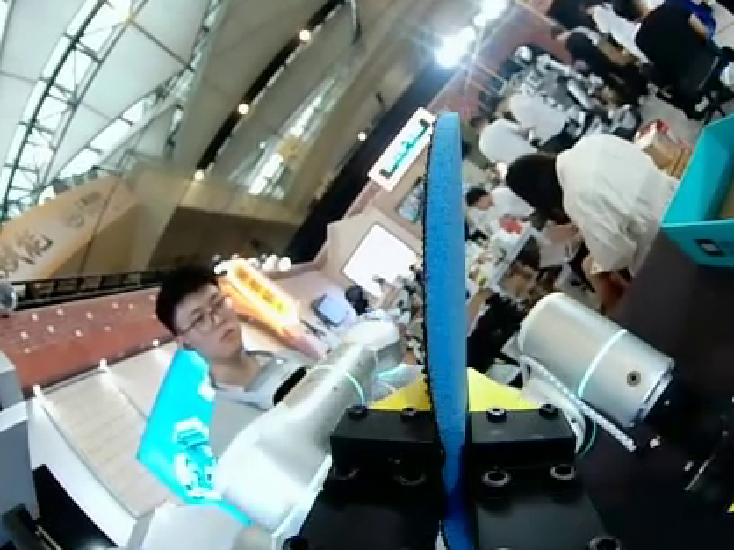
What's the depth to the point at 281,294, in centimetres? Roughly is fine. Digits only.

526

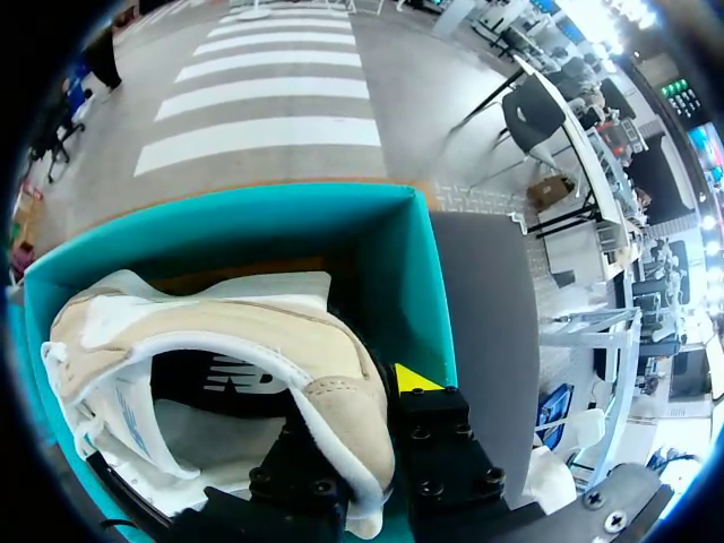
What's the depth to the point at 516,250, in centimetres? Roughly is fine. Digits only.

36

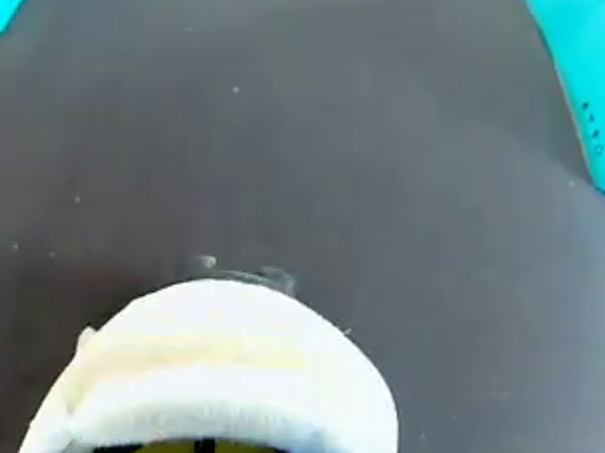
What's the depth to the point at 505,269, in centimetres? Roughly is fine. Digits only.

21

